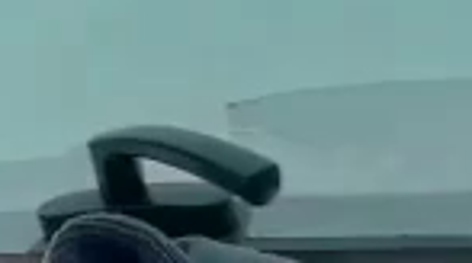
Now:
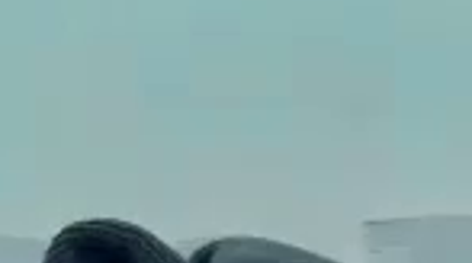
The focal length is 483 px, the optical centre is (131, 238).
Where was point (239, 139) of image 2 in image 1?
[112, 41]
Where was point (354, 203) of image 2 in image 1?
[221, 87]
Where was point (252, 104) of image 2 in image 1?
[119, 6]
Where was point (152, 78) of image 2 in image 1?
out of view
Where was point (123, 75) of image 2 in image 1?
out of view
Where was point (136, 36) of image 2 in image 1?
out of view
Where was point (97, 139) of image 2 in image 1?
out of view
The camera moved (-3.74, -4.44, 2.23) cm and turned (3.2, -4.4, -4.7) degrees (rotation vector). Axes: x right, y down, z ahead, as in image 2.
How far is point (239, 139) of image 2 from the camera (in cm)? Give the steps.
In image 1: (112, 41)
Lens distortion: too large to triangulate
Estimated depth ≈ 24.2 cm
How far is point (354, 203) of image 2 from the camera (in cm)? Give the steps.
In image 1: (221, 87)
Lens distortion: too large to triangulate
Estimated depth ≈ 22.5 cm
